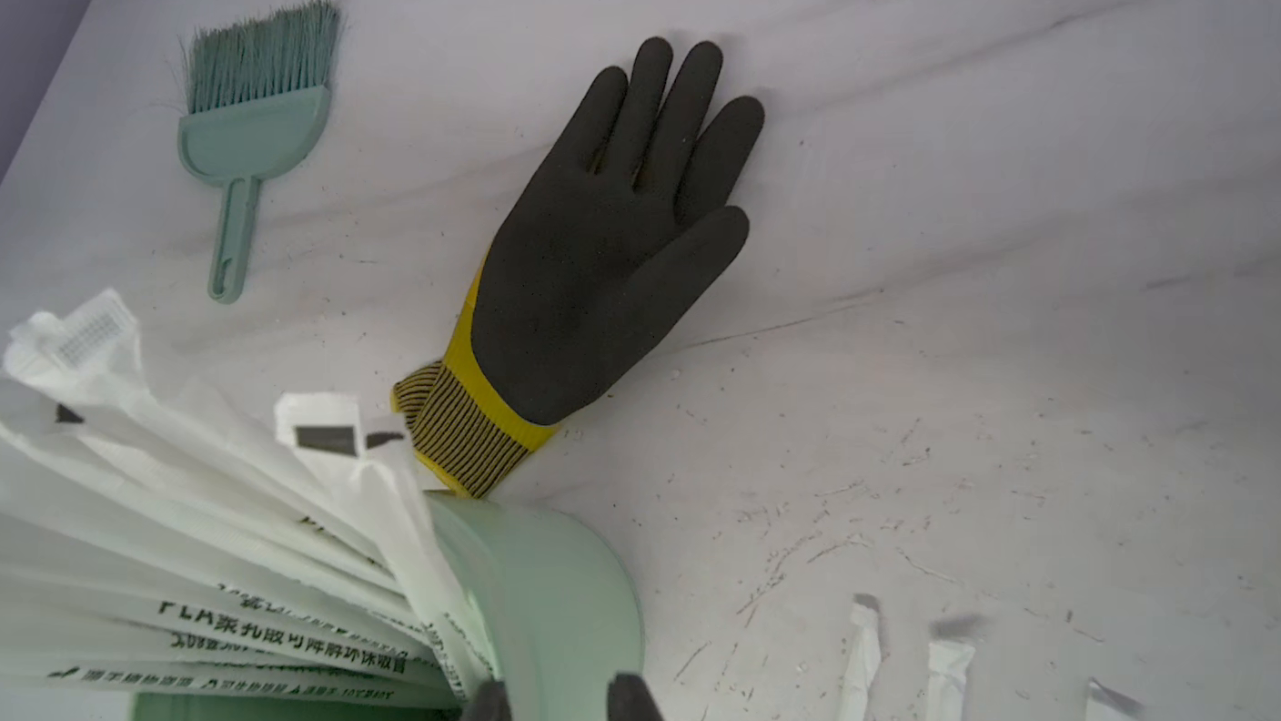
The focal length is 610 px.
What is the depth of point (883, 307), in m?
0.27
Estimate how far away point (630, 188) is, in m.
0.30
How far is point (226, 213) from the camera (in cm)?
39.8
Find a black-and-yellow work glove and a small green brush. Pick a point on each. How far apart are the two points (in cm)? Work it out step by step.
Black-and-yellow work glove: pixel (621, 233), depth ≈ 29.3 cm
Small green brush: pixel (257, 63), depth ≈ 41.9 cm
Difference across the image ≈ 27.0 cm
Depth difference = 41.9 − 29.3 = 12.6 cm
Distance = √(difference across the image² + depth difference²) = √(27.0² + 12.6²) = 29.8 cm
